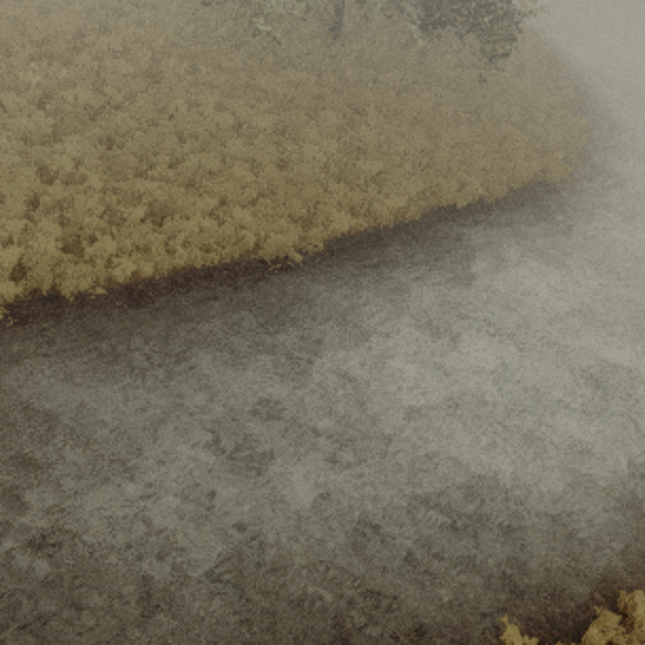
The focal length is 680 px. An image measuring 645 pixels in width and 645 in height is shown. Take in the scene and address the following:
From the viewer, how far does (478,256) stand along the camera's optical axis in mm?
16558

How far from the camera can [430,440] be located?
1222 cm

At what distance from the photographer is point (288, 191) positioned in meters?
15.4

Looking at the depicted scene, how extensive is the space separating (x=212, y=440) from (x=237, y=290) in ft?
11.1

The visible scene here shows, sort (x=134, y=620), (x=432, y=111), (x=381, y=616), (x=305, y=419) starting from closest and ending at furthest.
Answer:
(x=134, y=620)
(x=381, y=616)
(x=305, y=419)
(x=432, y=111)

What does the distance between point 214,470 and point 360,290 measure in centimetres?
518

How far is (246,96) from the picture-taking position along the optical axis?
18.3 metres

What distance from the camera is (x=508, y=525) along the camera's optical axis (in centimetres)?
1133

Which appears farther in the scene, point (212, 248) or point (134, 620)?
point (212, 248)

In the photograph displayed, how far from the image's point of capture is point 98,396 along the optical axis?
11.3m

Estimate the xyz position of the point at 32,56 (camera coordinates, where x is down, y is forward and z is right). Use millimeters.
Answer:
(-6693, 17283, -7082)

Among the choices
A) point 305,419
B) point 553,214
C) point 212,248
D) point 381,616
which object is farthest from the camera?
point 553,214

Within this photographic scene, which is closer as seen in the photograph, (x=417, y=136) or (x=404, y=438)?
(x=404, y=438)

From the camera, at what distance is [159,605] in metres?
9.44

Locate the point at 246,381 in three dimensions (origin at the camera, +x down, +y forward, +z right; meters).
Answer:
(0.93, 12.20, -1.21)

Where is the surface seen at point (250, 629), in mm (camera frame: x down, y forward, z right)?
(3747, 9440, -799)

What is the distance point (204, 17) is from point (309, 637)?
1884 cm

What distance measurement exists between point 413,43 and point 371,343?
15.3 meters

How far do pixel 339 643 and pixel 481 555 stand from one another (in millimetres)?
2631

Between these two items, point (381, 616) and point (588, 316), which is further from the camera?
point (588, 316)

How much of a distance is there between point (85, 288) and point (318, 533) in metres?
5.86

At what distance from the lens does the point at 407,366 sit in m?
13.4
